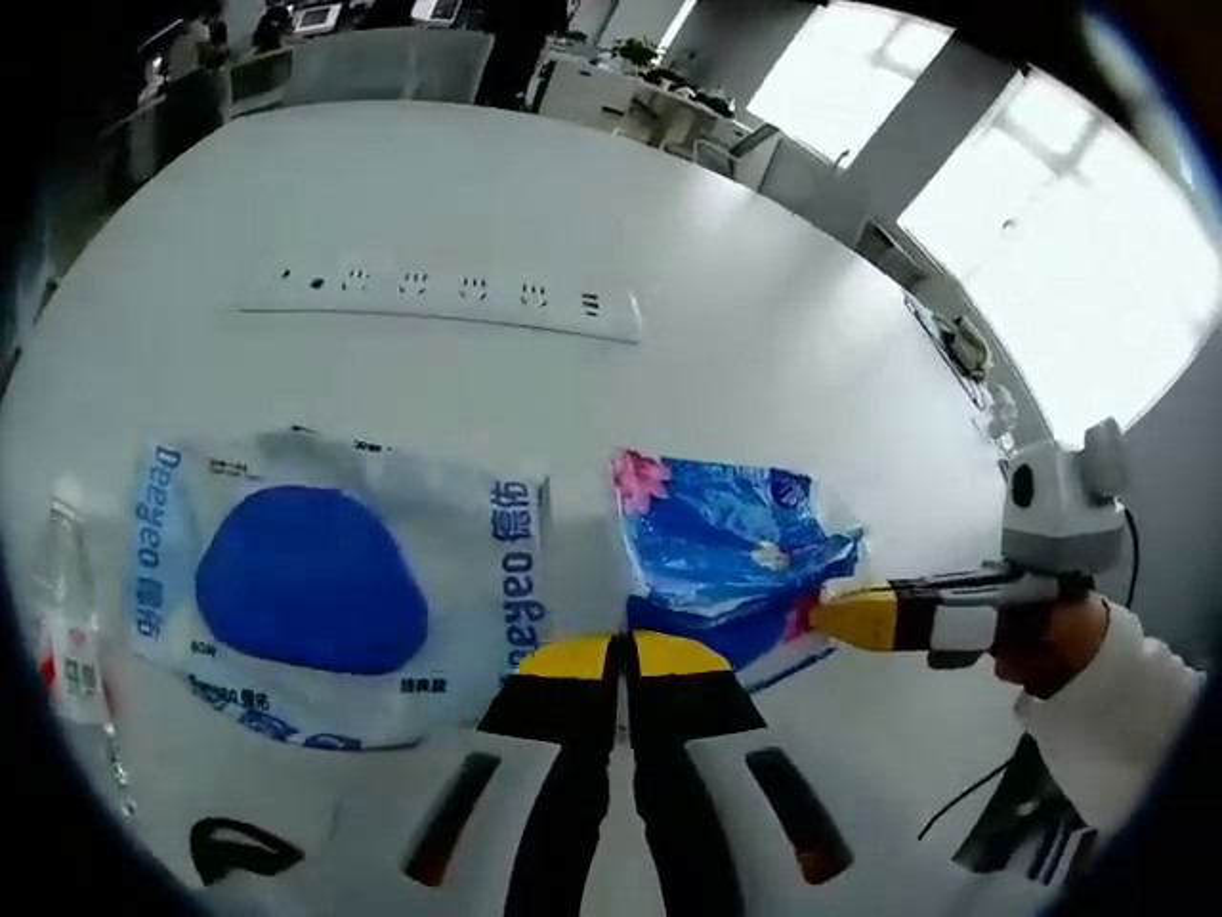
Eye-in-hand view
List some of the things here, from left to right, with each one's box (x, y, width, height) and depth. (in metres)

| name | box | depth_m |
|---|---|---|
| white power strip | [239, 258, 403, 86] | 0.246 |
| office chair | [691, 124, 88, 56] | 2.020 |

